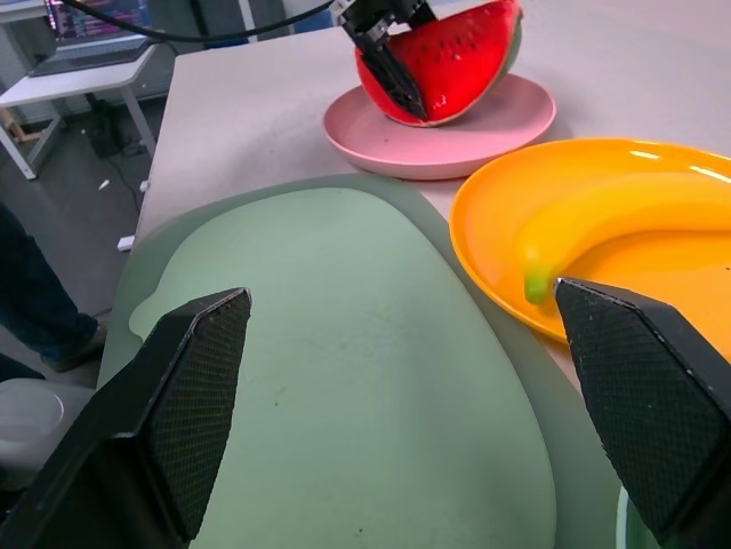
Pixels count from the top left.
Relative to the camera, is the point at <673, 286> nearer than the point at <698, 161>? Yes
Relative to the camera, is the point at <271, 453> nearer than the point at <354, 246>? Yes
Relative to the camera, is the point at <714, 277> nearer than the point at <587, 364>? No
